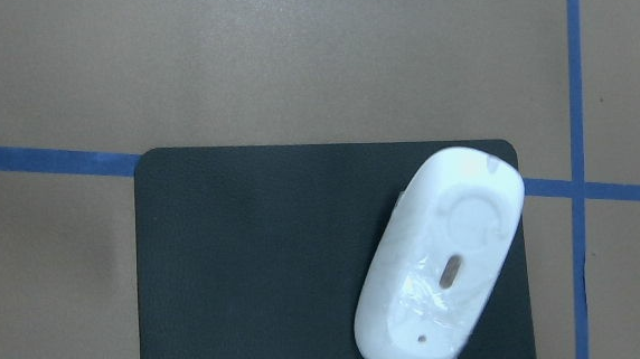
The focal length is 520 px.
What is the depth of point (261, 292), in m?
0.243
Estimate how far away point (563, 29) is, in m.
0.318
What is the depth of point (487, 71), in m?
0.297
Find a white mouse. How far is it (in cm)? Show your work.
Location: (449, 236)
Edge pixels: (380, 239), (493, 286)
Apparent size = sqrt((493 - 380)^2 + (286 - 239)^2) = 122 px
Real size ≈ 5.7 cm
Distance = focal length * real size / apparent size = 520 * 5.7 / 122 = 24.3 cm
